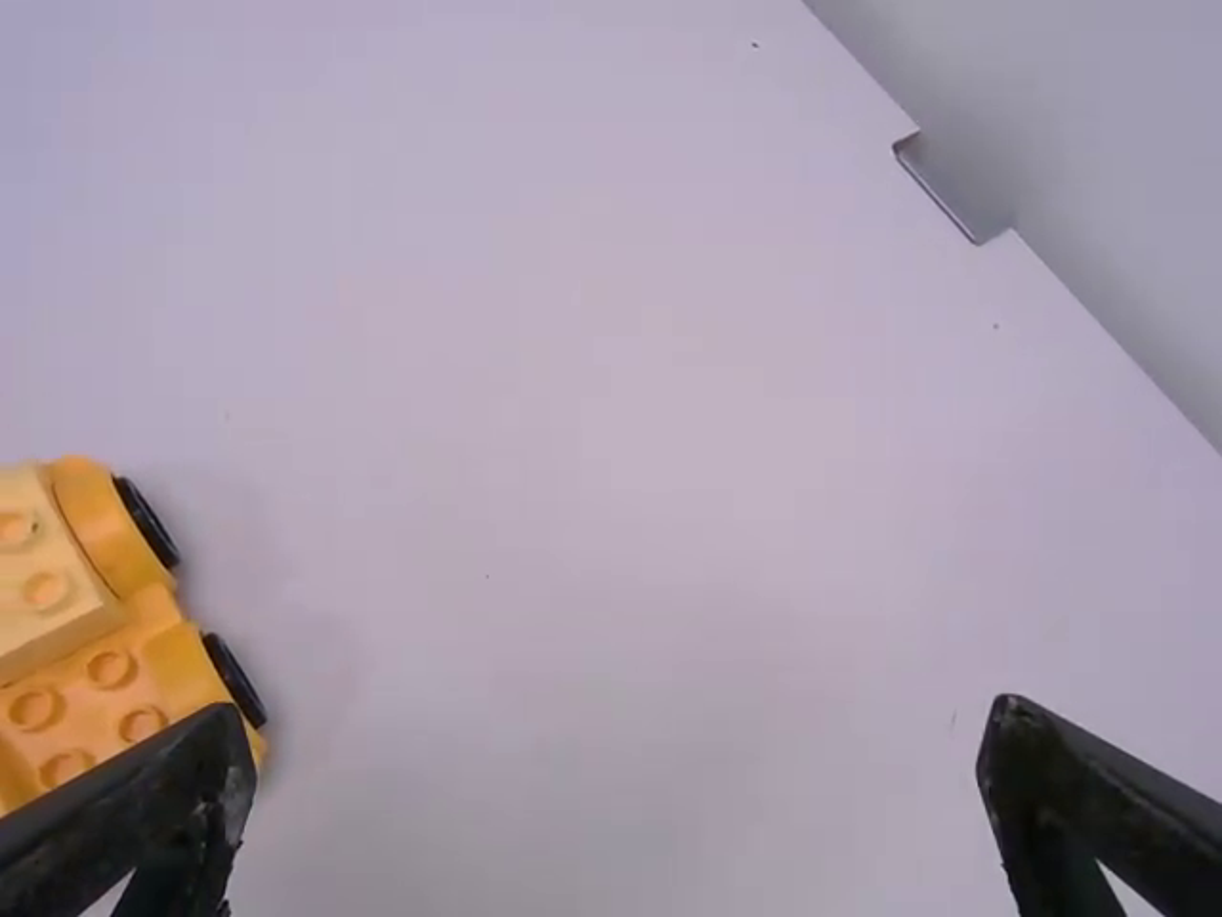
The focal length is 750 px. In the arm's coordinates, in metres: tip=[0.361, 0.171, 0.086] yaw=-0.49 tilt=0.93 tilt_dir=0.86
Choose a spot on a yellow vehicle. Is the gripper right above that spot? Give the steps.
Yellow vehicle: at (104, 660)
Where the gripper would land: (495, 785)
Offset right in the image ≈ -0.096 m
Offset up in the image ≈ 0.026 m
Image right, in the arm's axes = (cos(yaw), sin(yaw)) = (cos(-0.49), sin(-0.49)) = (0.882, -0.471)
Image up, in the arm's axes = (-sin(yaw), cos(yaw)) = (0.471, 0.882)
Move = offset right · image right + offset up · image up = -0.096 · (0.882, -0.471) + 0.026 · (0.471, 0.882) = (-0.072, 0.068) m
Target = tip + move = (0.361, 0.171) + (-0.072, 0.068) = (0.289, 0.239) m
Distance to move = √((-0.072)² + 0.068²) = 0.099 m
Lined up (within 0.02 m)? 0.099 ≥ 0.02, so no
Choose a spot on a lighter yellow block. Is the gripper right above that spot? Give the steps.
Lighter yellow block: at (58, 606)
Where the gripper would land: (495, 785)
Offset right in the image ≈ -0.101 m
Offset up in the image ≈ 0.032 m
Image right, in the arm's axes = (cos(yaw), sin(yaw)) = (cos(-0.49), sin(-0.49)) = (0.882, -0.471)
Image up, in the arm's axes = (-sin(yaw), cos(yaw)) = (0.471, 0.882)
Move = offset right · image right + offset up · image up = -0.101 · (0.882, -0.471) + 0.032 · (0.471, 0.882) = (-0.074, 0.076) m
Target = tip + move = (0.361, 0.171) + (-0.074, 0.076) = (0.287, 0.247) m
Distance to move = √((-0.074)² + 0.076²) = 0.106 m
Lined up (within 0.02 m)? 0.106 ≥ 0.02, so no
